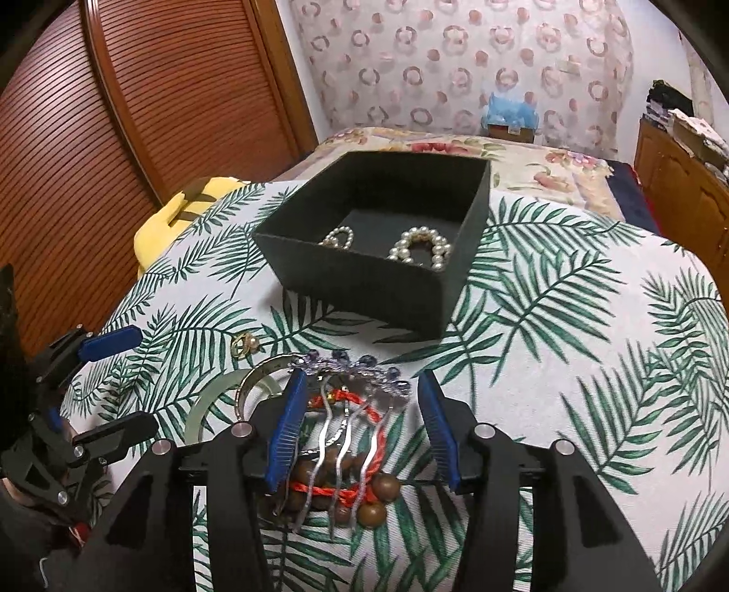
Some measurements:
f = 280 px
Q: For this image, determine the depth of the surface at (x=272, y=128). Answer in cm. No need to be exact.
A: About 102 cm from the camera.
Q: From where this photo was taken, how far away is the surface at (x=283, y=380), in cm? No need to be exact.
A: Roughly 16 cm.
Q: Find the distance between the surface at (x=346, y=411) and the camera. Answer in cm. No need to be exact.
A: Roughly 14 cm.
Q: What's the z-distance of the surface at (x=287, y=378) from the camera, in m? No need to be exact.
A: Its depth is about 0.16 m.
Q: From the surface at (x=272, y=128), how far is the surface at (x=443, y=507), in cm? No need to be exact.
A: About 135 cm, straight-line.
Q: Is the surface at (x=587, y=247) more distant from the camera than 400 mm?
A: no
